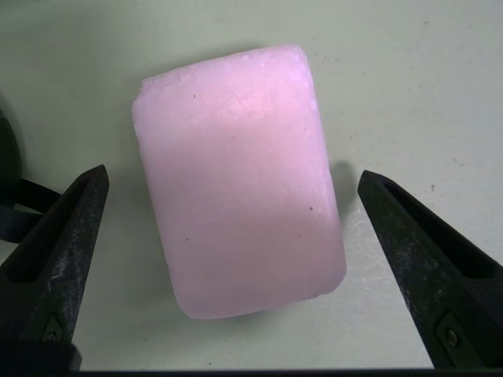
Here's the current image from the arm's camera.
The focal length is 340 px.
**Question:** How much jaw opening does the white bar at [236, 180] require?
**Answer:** About 5.8 centimeters.

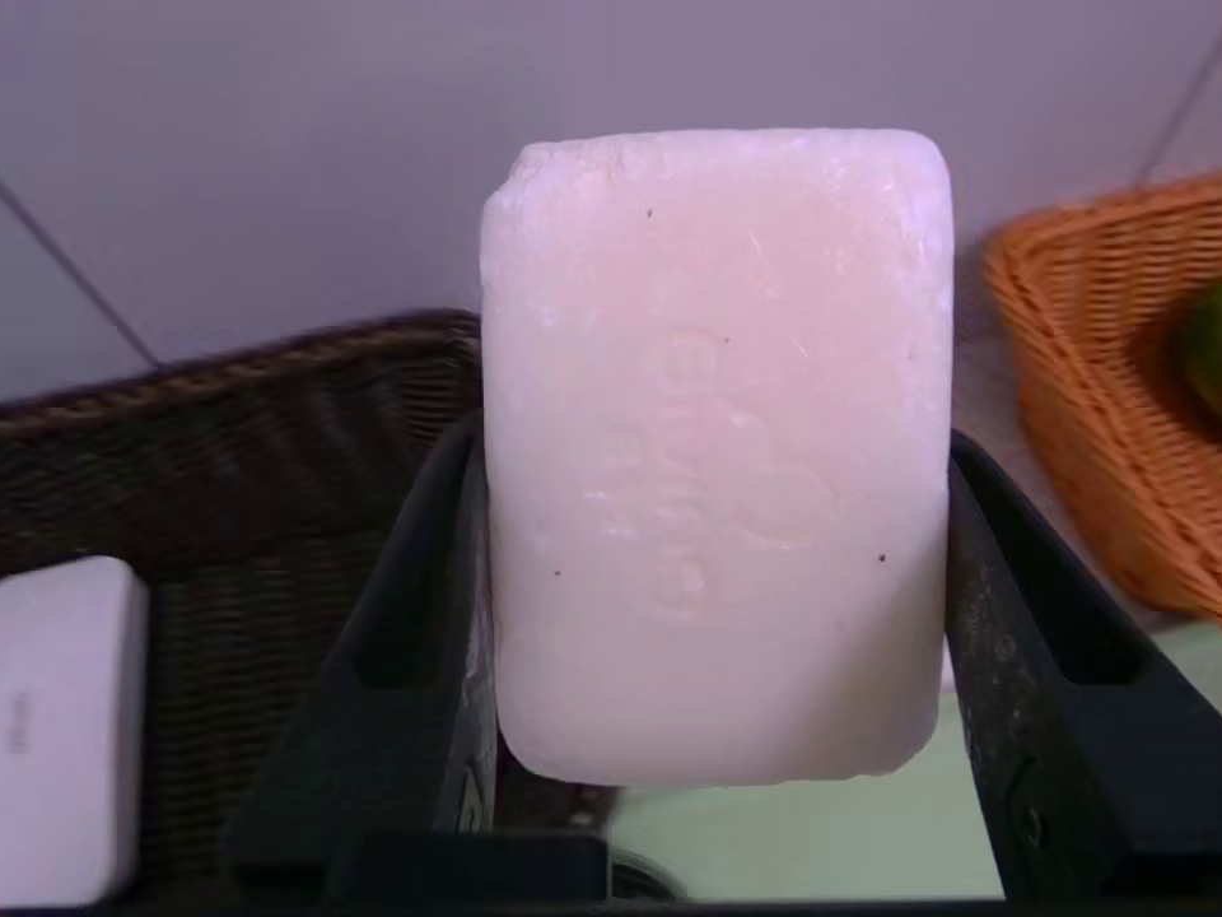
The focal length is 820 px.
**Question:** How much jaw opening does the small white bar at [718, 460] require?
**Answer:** About 6.3 centimeters.

